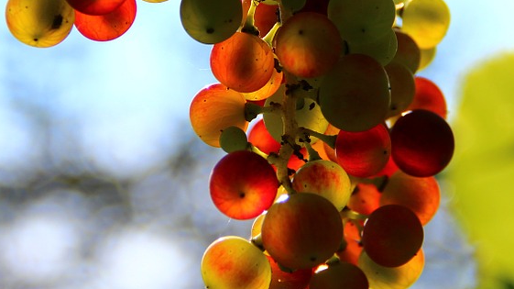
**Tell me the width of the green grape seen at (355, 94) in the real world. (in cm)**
1.3

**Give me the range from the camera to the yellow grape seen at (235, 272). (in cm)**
24.3

